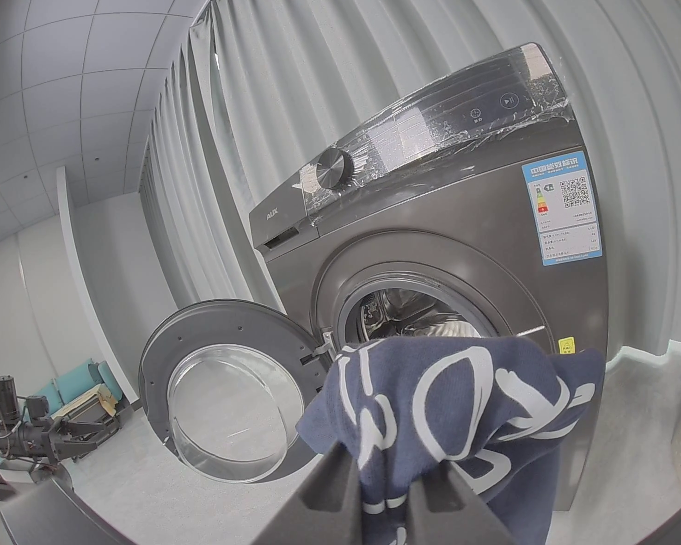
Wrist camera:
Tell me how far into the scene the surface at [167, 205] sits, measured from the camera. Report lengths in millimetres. ~2129 millimetres
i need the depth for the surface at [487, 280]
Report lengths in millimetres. ~258 millimetres
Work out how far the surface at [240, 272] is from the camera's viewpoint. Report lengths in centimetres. ~144.8 centimetres
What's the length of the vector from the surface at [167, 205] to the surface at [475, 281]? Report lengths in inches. ~107.7 inches
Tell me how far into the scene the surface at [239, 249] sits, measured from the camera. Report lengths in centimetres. ~144.1 centimetres
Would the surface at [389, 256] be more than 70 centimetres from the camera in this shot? nope
